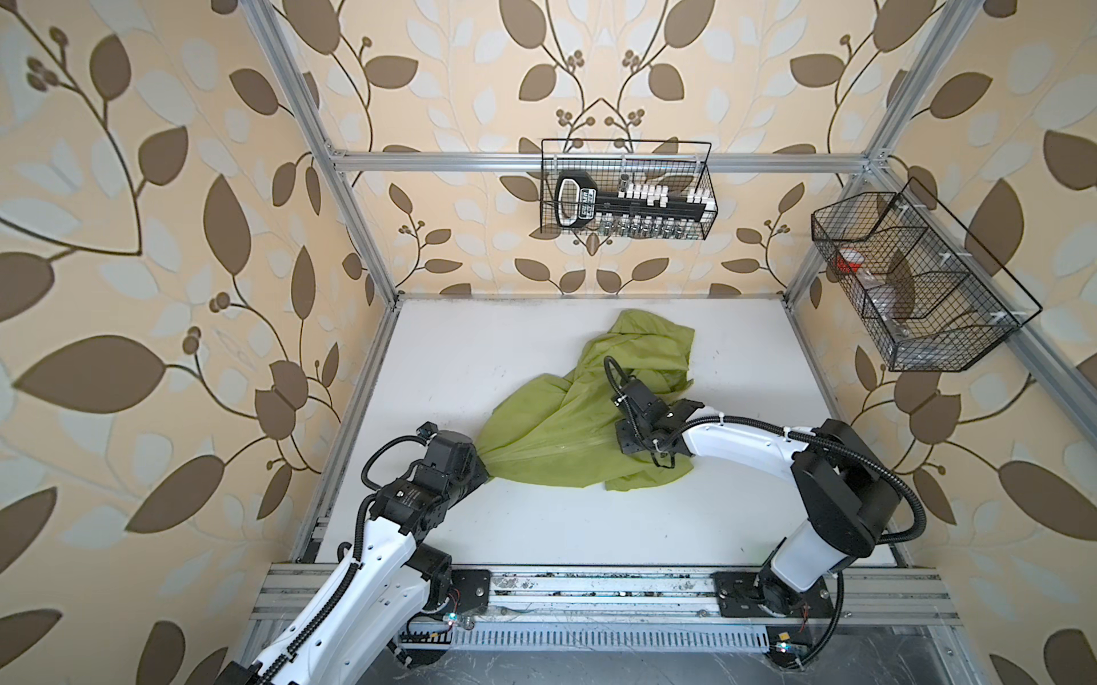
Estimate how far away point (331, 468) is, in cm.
95.7
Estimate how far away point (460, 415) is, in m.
0.97
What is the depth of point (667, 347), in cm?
102.5
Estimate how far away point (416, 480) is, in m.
0.62
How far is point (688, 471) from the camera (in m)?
0.85
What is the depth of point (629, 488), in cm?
86.1
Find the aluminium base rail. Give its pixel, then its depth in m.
(520, 596), 0.768 m
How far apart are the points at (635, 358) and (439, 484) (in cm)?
51.9
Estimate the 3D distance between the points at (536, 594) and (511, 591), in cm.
4.6
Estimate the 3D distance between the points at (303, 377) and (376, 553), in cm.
52.6
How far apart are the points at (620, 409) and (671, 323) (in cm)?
49.8
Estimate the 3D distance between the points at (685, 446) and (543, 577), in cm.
38.8
